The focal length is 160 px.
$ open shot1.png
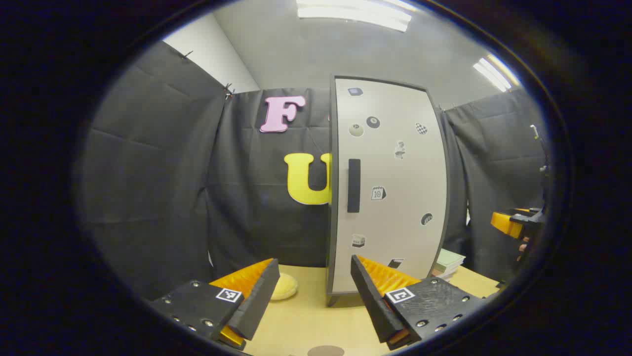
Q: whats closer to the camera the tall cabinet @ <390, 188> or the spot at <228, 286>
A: The spot at <228, 286>.
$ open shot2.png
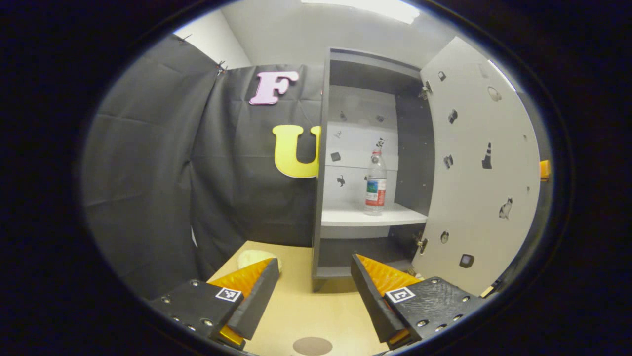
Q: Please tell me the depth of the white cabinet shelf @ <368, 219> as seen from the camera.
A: 0.425m.
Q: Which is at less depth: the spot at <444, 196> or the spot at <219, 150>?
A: The spot at <444, 196>.
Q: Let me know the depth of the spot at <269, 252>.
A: 0.729m.
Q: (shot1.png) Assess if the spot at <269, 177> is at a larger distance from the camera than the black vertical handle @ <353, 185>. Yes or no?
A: Yes.
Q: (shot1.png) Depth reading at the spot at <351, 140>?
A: 0.385m.
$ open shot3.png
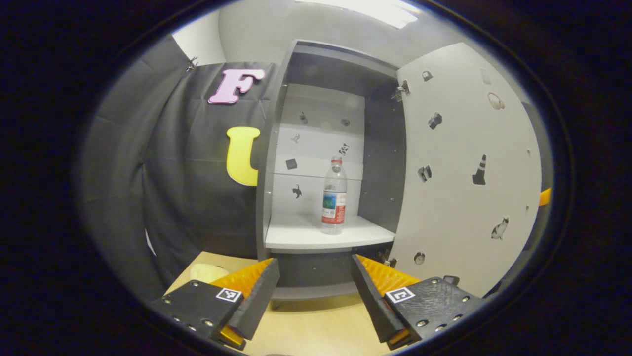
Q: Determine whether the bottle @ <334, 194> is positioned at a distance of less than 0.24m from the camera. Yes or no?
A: No.
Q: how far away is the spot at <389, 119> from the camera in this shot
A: 0.461m.
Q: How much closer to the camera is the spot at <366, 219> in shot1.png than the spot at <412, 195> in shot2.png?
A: 0.149m.
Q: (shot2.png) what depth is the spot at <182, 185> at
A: 0.660m.
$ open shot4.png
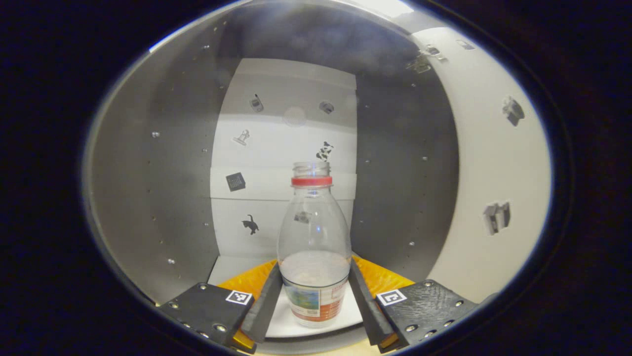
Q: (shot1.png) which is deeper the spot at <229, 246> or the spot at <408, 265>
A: The spot at <229, 246>.
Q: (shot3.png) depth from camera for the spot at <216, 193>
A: 0.637m.
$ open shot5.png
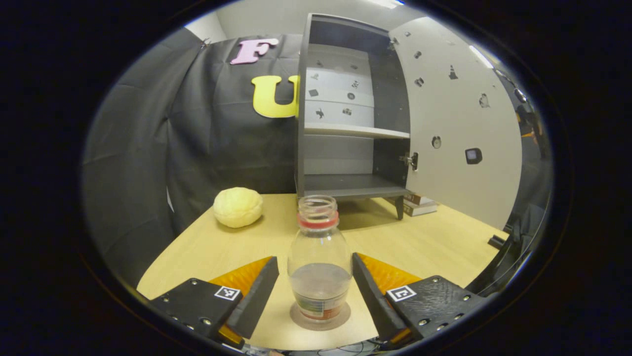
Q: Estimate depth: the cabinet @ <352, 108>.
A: 0.646m.
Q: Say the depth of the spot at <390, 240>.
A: 0.360m.
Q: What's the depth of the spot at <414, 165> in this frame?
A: 0.425m.
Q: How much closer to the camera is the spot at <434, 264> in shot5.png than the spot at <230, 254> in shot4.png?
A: 0.077m.
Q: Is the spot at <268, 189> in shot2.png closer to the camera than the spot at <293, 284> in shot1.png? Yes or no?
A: No.
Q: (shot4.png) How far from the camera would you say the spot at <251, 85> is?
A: 0.317m.
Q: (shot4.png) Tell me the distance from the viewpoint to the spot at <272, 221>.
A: 0.346m.
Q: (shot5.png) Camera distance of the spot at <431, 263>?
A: 0.242m.
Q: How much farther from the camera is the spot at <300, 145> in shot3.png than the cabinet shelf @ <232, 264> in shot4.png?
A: 0.321m.
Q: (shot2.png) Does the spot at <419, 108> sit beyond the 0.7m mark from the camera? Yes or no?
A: No.
